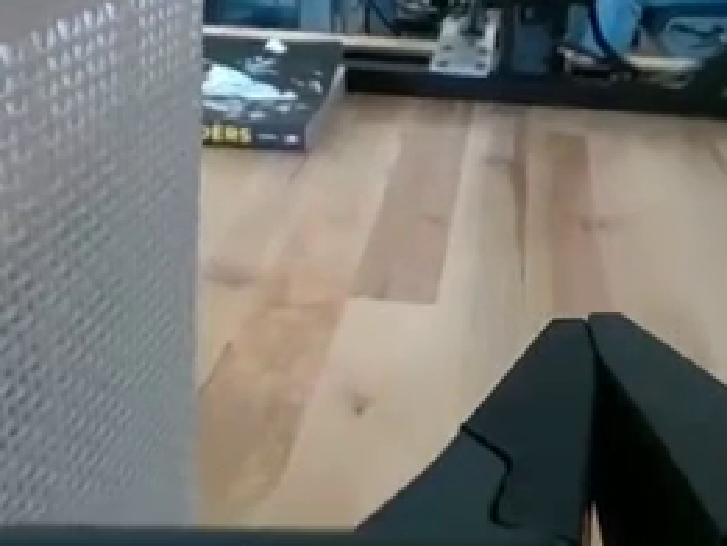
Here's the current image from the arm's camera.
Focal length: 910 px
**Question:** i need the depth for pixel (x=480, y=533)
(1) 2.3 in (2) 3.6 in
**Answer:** 1

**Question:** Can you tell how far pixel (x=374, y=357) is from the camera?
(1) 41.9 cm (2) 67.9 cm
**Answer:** 1

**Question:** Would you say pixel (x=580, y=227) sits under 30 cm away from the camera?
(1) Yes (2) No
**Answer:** 2

